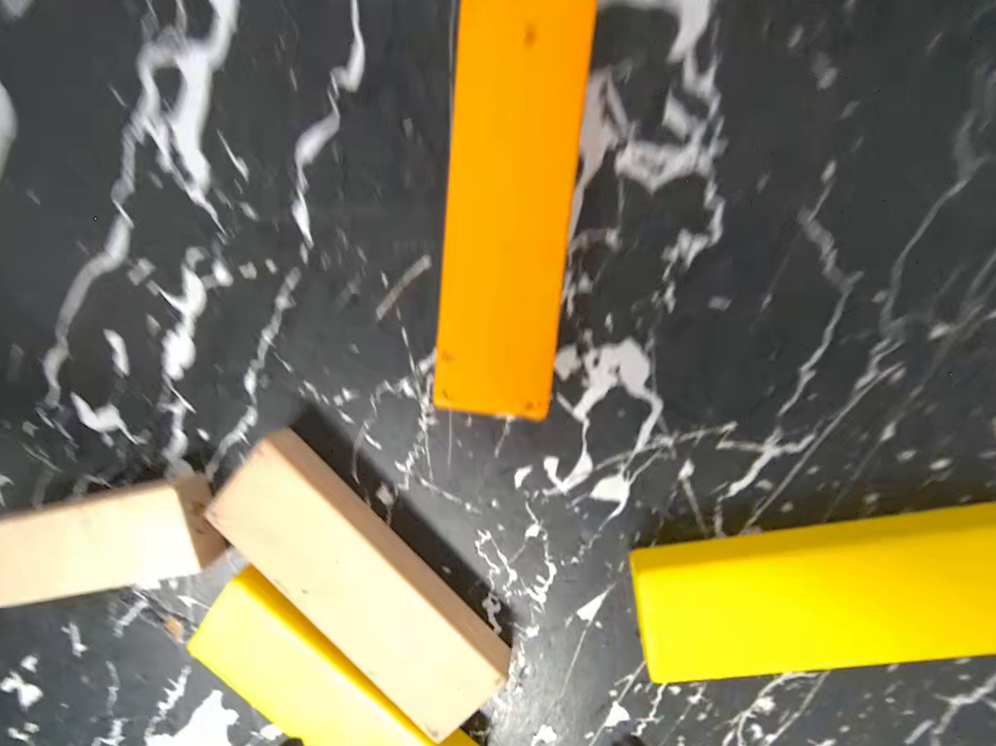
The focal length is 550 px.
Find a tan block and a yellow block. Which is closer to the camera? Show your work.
Tan block: at (286, 511), depth ≈ 14.7 cm
Yellow block: at (921, 585), depth ≈ 12.7 cm
Depths: 12.7 < 14.7
Closer to the camera: yellow block
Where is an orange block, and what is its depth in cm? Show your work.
Pixel: (527, 11)
Opposite edges: (449, 184), (572, 194)
Apparent span = √((572 - 449)² + (194 - 184)²) = 123 px
Real span ≈ 2.8 cm
Distance from the camera = focal length × real span / apparent span = 550 × 2.8 / 123 = 12.5 cm
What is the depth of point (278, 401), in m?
0.16
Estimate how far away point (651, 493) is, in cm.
14.7
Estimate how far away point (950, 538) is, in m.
0.12
